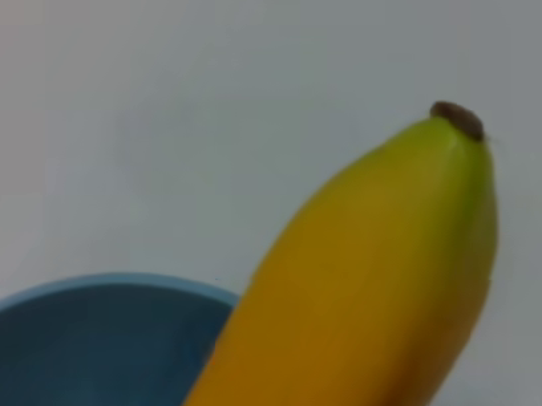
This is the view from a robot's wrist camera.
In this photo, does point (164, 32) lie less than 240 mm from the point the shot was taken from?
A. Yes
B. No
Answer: B
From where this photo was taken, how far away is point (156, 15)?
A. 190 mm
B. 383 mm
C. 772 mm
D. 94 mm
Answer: B
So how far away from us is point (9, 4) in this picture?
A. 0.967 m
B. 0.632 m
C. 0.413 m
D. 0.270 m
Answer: C
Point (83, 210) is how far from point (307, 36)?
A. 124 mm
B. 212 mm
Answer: A
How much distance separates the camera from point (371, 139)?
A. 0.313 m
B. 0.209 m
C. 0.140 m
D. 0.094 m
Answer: A
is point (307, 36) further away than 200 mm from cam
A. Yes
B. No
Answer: A
